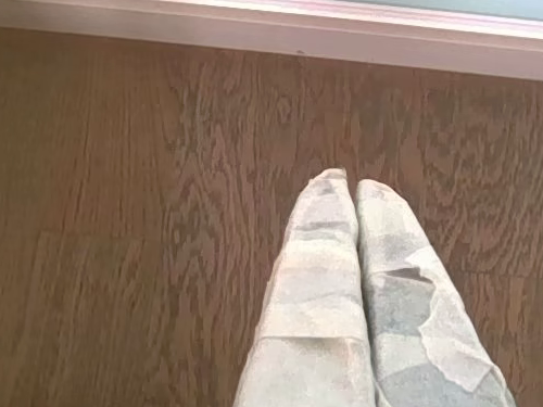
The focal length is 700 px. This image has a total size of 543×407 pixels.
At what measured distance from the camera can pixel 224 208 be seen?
731mm

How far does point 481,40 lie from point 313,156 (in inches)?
8.26

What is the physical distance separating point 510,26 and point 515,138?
0.395 feet

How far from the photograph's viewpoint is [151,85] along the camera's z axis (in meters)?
0.77

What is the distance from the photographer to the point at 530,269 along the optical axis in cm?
71.5

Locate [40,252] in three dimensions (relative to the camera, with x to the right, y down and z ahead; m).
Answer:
(-0.234, 0.050, 0.717)

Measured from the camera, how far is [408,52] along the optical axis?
753 millimetres

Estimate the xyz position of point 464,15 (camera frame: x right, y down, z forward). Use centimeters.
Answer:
(19.2, -18.5, 69.9)

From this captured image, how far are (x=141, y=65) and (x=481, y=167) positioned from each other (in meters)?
0.38

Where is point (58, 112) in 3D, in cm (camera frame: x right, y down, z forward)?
(-22.7, -9.7, 75.9)

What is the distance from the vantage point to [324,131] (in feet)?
2.47

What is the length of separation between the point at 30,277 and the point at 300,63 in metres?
0.36

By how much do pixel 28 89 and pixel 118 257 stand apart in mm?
213

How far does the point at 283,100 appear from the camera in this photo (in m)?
0.76

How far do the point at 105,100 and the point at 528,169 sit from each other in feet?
1.50

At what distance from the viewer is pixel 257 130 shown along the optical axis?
754 millimetres

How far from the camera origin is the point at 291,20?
0.73m

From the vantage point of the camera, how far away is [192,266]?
0.71 meters
